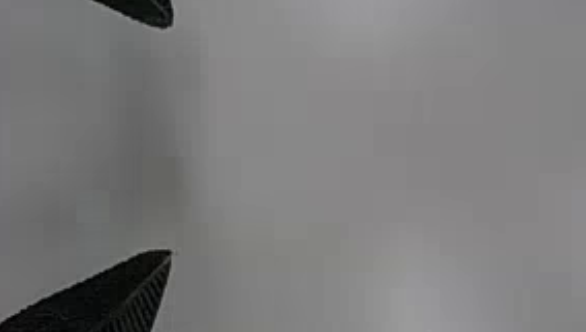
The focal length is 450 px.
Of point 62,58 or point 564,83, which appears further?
point 564,83

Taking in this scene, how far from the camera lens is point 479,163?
314 millimetres

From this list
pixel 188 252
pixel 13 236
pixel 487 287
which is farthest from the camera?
pixel 487 287

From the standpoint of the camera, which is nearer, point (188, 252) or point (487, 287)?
point (188, 252)

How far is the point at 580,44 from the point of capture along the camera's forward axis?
1.212 ft

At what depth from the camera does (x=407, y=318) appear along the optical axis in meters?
0.286

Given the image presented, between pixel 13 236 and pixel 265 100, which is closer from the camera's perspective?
pixel 13 236

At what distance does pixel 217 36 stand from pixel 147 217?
0.310ft

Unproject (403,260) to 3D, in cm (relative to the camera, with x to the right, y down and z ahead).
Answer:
(7.1, 6.1, 28.3)

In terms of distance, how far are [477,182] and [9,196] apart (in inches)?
10.77

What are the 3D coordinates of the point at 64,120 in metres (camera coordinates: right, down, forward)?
(-0.096, -0.020, 0.202)

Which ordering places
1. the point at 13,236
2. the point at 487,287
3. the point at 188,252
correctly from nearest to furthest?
the point at 13,236 < the point at 188,252 < the point at 487,287

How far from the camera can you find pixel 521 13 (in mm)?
332

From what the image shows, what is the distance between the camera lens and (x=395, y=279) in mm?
281

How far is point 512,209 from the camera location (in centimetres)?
33.1

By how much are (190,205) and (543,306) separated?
298 mm

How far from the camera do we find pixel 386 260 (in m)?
0.278

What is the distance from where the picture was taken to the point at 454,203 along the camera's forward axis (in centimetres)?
30.3

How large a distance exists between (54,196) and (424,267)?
21.3 cm

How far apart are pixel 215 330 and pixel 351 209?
0.097m

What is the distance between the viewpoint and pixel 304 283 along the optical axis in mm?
253

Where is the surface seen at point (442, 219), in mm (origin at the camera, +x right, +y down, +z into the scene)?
(103, 37, 298)

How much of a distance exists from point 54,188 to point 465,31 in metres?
0.268
